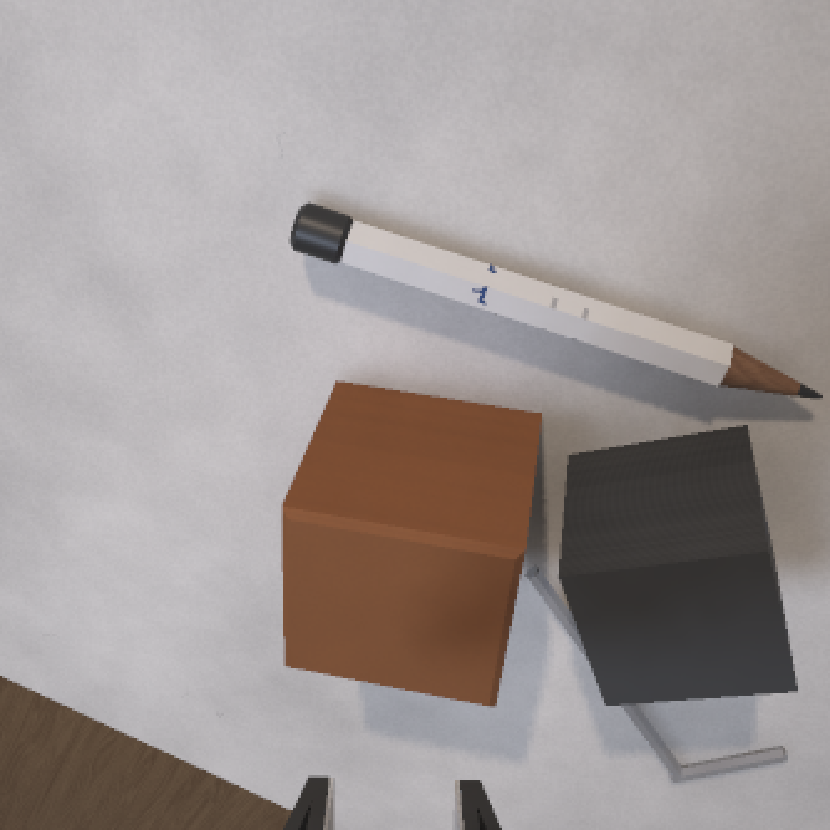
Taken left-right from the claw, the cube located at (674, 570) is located 1.8 inches right.
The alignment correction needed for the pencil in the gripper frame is 0.9 inches right and 2.7 inches up.
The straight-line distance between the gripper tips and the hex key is 4.1 inches.
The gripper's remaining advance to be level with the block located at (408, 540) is 0.9 inches.
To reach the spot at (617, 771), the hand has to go right.
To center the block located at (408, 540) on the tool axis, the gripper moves 0.1 inches right and 1.3 inches up.
